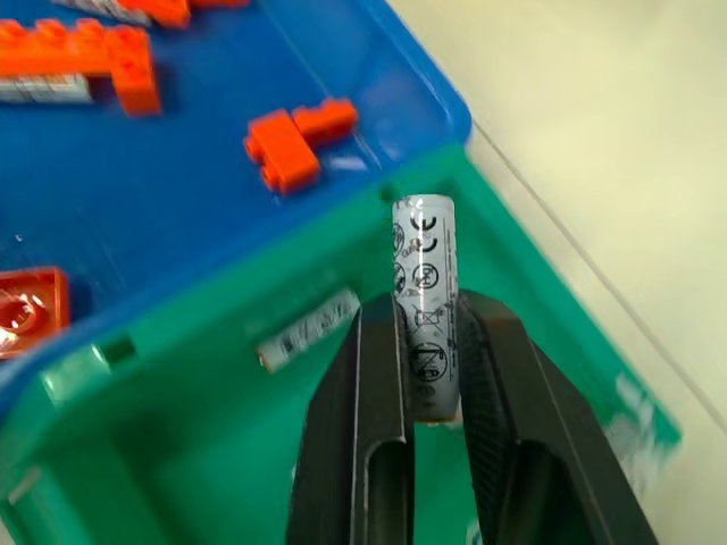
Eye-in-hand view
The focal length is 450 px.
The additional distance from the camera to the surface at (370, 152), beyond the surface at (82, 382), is 4.4 in.
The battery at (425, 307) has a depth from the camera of 3.5 in.
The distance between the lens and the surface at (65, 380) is 4.4 in.
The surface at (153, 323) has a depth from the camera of 4.7 in.
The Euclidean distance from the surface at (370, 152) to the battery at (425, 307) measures 5.9 in.
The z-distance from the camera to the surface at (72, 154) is 7.4 in.
